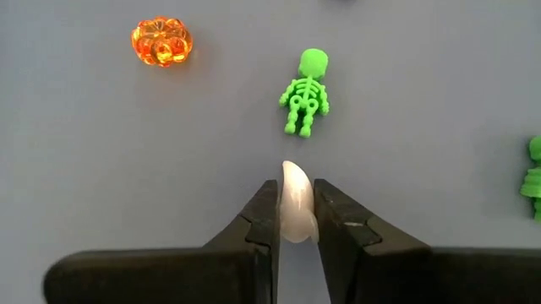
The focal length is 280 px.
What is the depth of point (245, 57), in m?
0.122
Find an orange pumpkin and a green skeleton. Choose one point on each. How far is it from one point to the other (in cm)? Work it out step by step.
Orange pumpkin: at (162, 42), depth ≈ 10.9 cm
Green skeleton: at (306, 103), depth ≈ 10.8 cm
Gap across the image ≈ 6.2 cm
Depth gap = 10.9 − 10.8 = 0.1 cm
Total distance = √(gap across the image² + depth gap²) = √(6.2² + 0.1²) = 6.2 cm
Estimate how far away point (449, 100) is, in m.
0.115
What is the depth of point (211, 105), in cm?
12.1
